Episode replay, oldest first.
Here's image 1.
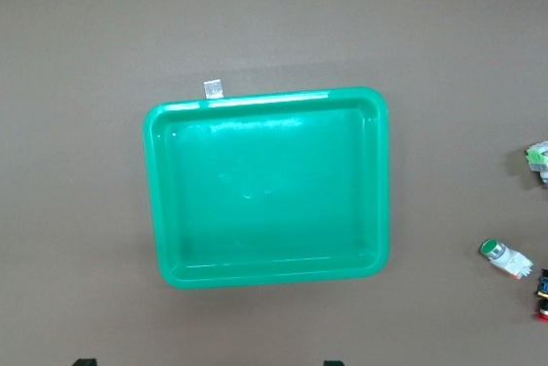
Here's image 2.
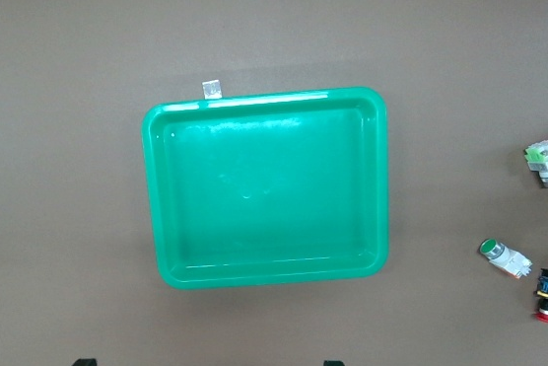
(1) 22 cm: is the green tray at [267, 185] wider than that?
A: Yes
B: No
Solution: A
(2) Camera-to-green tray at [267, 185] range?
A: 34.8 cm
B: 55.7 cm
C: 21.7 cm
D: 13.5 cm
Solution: B
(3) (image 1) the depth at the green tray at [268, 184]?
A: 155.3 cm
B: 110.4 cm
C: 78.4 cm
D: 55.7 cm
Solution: D
